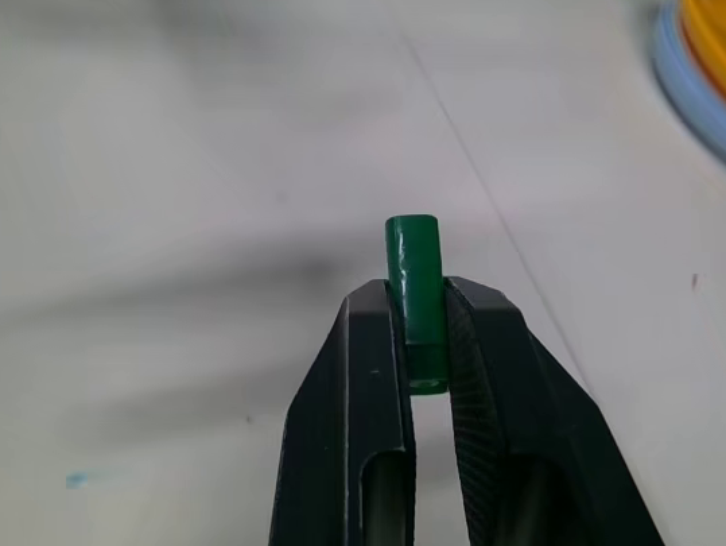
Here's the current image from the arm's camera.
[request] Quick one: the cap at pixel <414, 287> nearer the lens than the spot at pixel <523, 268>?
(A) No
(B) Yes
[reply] B
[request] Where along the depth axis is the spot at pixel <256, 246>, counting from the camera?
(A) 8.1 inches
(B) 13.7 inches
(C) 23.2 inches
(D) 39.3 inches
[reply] A
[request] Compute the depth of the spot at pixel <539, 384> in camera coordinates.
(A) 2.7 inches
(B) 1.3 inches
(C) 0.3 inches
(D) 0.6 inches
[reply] A
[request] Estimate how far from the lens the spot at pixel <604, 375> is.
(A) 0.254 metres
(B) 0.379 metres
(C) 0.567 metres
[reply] A
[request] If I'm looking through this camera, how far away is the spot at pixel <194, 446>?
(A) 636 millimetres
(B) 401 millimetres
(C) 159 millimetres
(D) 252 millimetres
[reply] C
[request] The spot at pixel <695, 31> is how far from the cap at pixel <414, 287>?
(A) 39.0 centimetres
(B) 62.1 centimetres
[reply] A
